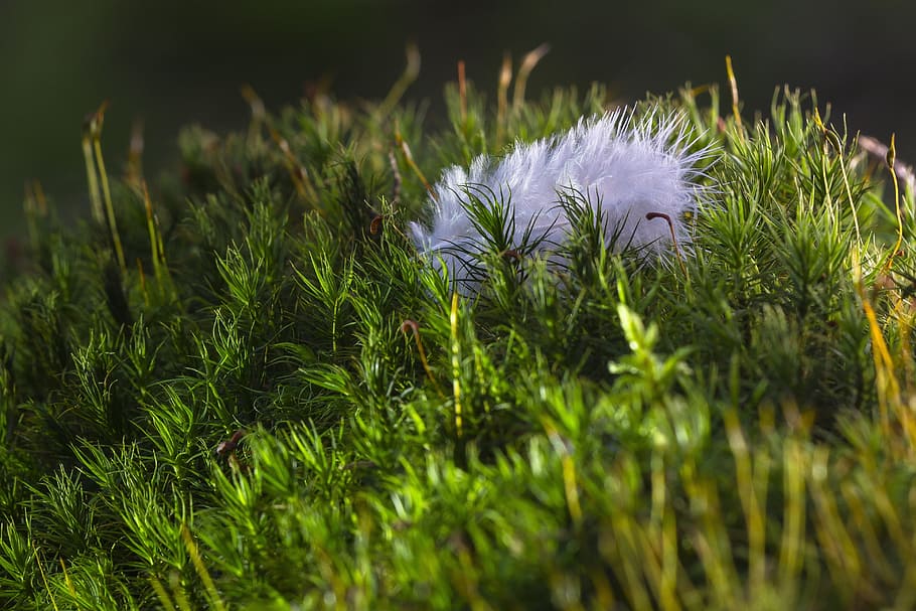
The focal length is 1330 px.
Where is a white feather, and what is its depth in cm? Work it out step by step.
Pixel: (582, 170)
Edge pixels: (411, 224), (709, 154)
Size in the image = √((709 - 411)² + (224 - 154)²) = 306 px
Physical size ≈ 5.0 cm
Distance = focal length · physical size / size in the image = 1330 · 5.0 / 306 = 21.7 cm
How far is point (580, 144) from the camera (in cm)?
22.1
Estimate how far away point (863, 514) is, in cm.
16.3
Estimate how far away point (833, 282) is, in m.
0.201
